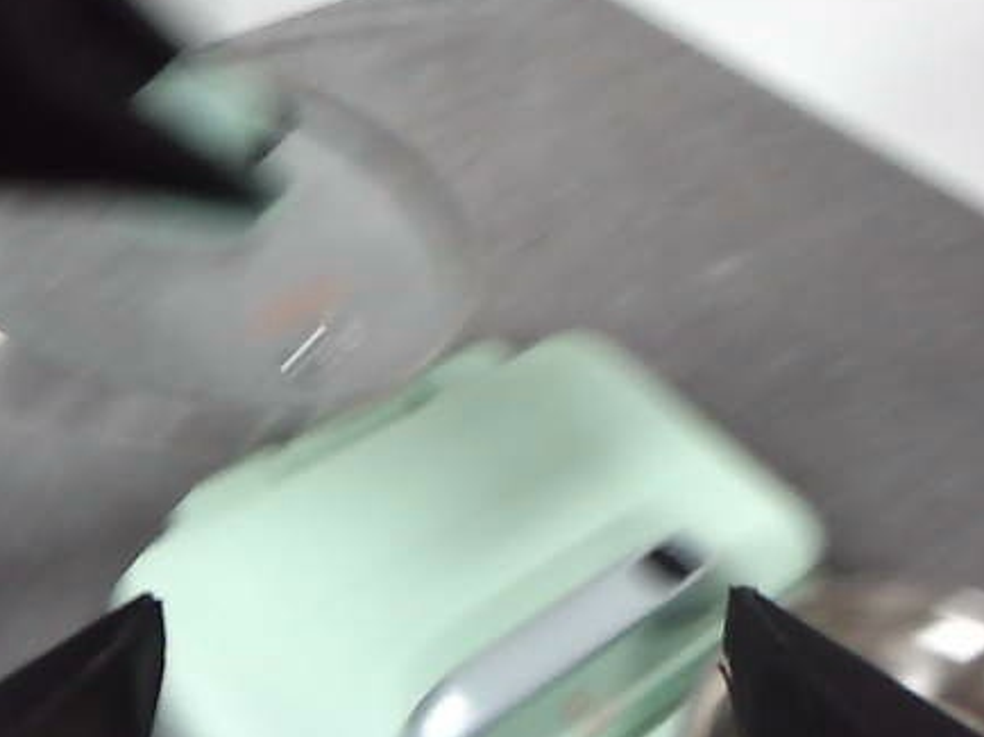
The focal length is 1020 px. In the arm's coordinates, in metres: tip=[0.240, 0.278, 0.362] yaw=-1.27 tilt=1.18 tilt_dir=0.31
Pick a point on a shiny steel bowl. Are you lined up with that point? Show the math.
Shiny steel bowl: pixel (966, 649)
Going straight down, the gripper lands: below the picture
Gap right in the picture ≈ 0.167 m
Gap up in the picture ≈ 0.113 m
Picture right, in the arm's axes = (cos(yaw), sin(yaw)) = (cos(-1.27), sin(-1.27)) = (0.296, -0.955)
Picture up, in the arm's axes = (-sin(yaw), cos(yaw)) = (0.955, 0.296)
Move = gap right × picture right + gap up × picture up = 0.167 × (0.296, -0.955) + 0.113 × (0.955, 0.296) = (0.157, -0.126) m
New position = tip + move = (0.240, 0.278) + (0.157, -0.126) = (0.397, 0.152) m
Distance to move = √(0.157² + (-0.126)²) = 0.201 m
Lined up (within 0.02 m)? 0.201 ≥ 0.02, so no
